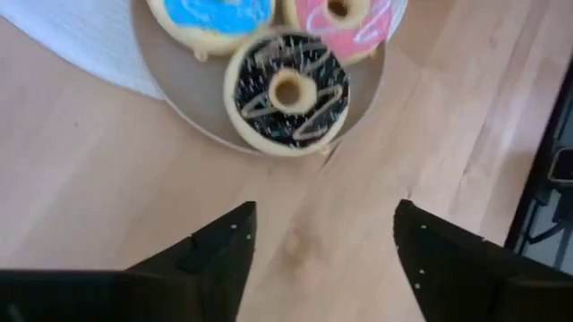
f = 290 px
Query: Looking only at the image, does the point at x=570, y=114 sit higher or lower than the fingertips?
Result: higher
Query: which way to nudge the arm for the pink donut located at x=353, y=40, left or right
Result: right
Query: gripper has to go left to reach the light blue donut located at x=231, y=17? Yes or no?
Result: yes
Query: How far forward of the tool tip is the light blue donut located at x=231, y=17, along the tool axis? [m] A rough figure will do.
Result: 0.10 m
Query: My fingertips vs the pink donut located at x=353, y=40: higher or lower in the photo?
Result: lower
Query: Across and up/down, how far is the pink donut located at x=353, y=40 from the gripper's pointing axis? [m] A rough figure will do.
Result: 0.04 m to the right and 0.07 m up
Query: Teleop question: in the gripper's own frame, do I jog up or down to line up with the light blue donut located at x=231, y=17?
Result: up
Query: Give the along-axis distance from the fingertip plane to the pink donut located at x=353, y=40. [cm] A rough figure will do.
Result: 13 cm
